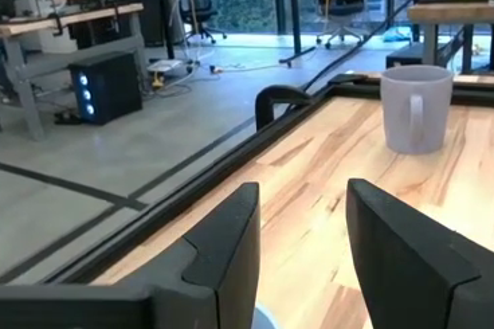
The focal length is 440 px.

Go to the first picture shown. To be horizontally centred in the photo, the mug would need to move left.
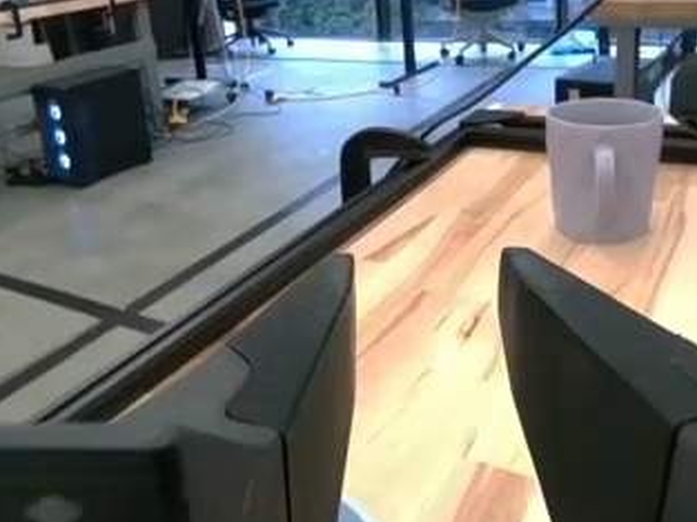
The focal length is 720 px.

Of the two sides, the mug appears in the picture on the right.
